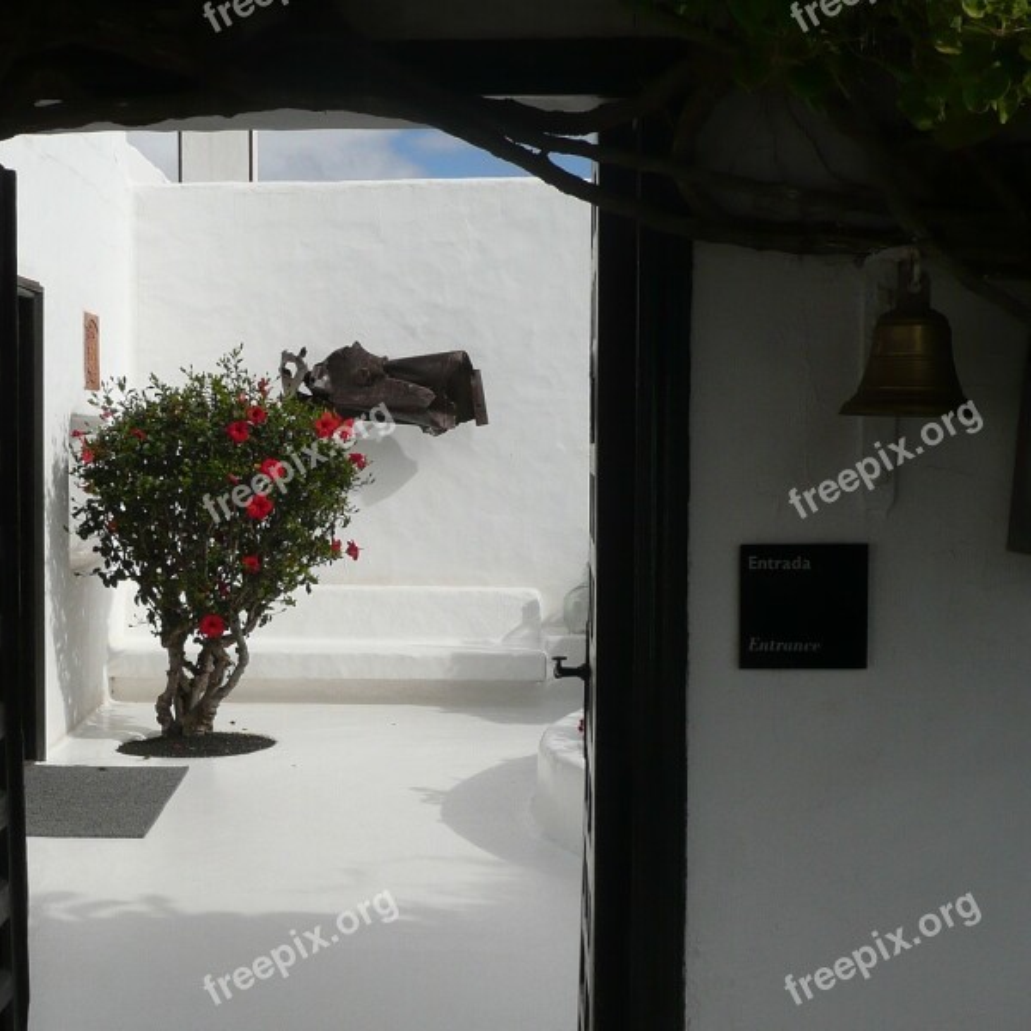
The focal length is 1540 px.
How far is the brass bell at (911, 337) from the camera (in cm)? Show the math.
Edge pixels: (915, 257), (851, 416)
Real size ≈ 27.9 cm
Apparent size = sqrt((915 - 851)^2 + (416 - 257)^2) = 171 px
Depth = focal length * real size / apparent size = 1540 * 27.9 / 171 = 251.3 cm
